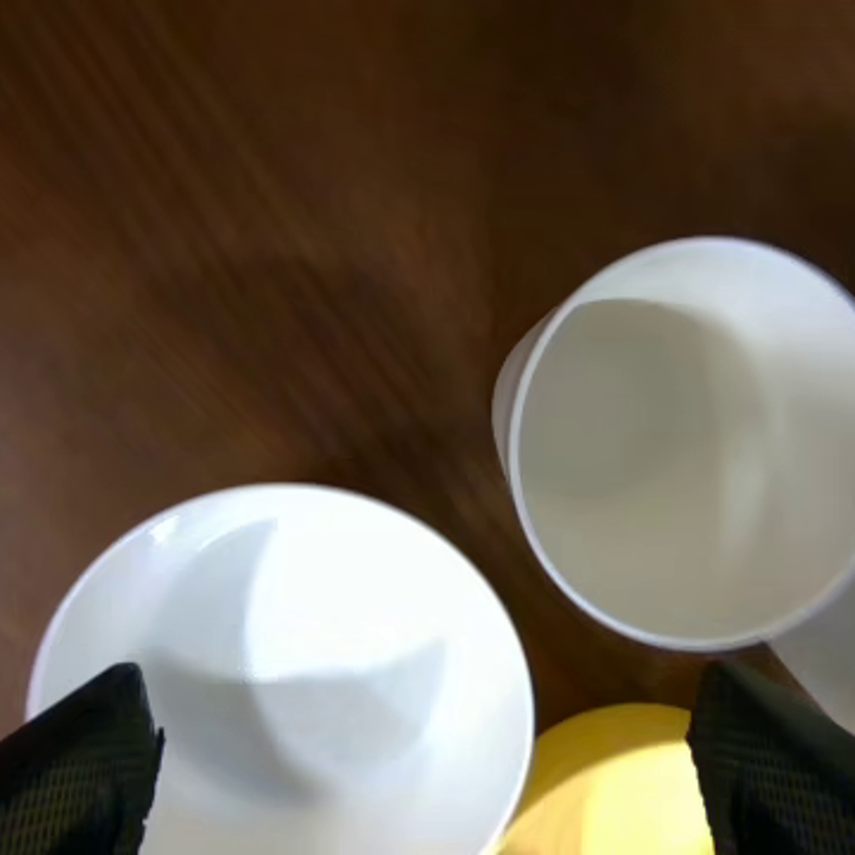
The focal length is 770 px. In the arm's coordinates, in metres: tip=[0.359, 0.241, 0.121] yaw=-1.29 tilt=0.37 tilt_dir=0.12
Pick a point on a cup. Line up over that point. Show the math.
Cup: pixel (701, 416)
Where the gripper would land: (403, 537)
Offset right in the picture ≈ 0.084 m
Offset up in the picture ≈ 0.028 m
Picture right, in the arm's axes = (cos(yaw), sin(yaw)) = (cos(-1.29), sin(-1.29)) = (0.277, -0.961)
Picture up, in the arm's axes = (-sin(yaw), cos(yaw)) = (0.961, 0.277)
Move = offset right × picture right + offset up × picture up = 0.084 × (0.277, -0.961) + 0.028 × (0.961, 0.277) = (0.050, -0.073) m
Target = tip + move = (0.359, 0.241) + (0.050, -0.073) = (0.409, 0.168) m
Length of the move = √(0.050² + (-0.073)²) = 0.088 m
Lined up before the move (within 0.02 m)? 0.088 ≥ 0.02, so no
